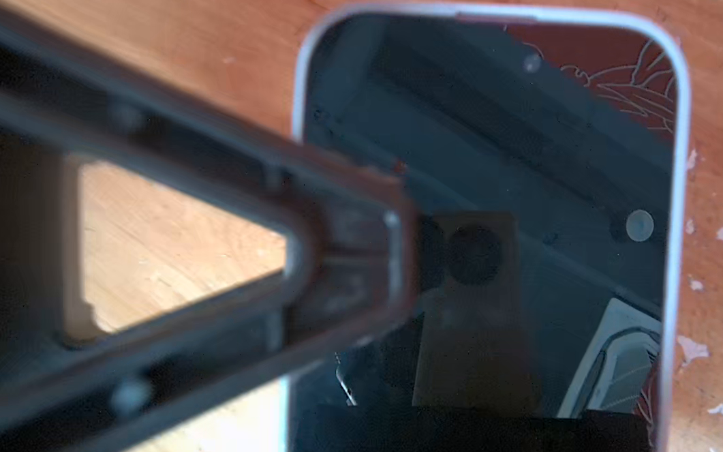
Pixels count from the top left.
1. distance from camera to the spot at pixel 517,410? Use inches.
3.2 inches
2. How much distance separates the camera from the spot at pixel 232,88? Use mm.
215 millimeters
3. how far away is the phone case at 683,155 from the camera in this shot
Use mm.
76 millimeters
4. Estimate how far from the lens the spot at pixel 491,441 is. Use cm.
8.1 centimeters
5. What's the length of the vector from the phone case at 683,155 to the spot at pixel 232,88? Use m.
0.182 meters
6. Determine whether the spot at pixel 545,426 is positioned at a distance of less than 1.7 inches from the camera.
no
